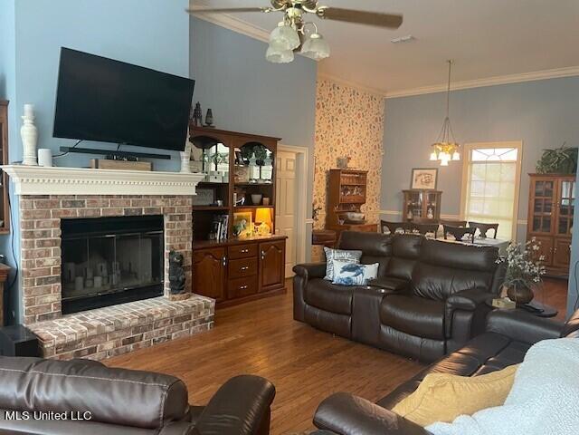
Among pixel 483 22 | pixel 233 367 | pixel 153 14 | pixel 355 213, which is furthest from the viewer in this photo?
pixel 355 213

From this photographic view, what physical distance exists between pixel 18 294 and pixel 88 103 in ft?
5.61

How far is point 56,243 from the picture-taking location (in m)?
3.67

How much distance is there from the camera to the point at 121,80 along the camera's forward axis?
3.87 metres

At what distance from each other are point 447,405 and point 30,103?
3.74 metres

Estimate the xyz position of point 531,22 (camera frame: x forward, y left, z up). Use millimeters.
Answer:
(5211, -2938, 2367)

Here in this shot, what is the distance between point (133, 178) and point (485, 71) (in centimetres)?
625

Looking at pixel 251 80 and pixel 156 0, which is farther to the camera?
pixel 251 80

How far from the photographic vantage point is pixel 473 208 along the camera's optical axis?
27.3 feet

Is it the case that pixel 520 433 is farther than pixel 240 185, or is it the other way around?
pixel 240 185

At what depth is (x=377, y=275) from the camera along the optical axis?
459 cm

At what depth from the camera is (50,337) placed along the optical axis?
331cm

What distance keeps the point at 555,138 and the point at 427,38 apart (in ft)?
10.4

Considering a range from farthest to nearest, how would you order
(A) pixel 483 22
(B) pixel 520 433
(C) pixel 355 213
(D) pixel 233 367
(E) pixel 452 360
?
(C) pixel 355 213 > (A) pixel 483 22 > (D) pixel 233 367 > (E) pixel 452 360 > (B) pixel 520 433

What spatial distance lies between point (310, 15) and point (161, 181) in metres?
2.67

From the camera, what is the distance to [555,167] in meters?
6.97

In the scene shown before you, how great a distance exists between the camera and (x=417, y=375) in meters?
2.39

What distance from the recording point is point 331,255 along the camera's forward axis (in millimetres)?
4617

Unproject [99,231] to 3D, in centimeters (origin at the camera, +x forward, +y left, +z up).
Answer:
(403, 179, -13)

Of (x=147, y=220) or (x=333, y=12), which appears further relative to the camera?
(x=147, y=220)

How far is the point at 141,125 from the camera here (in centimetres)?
411

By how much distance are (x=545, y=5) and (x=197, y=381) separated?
5.23 meters

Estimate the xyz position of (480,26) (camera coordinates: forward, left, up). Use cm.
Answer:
(538, -240, 239)
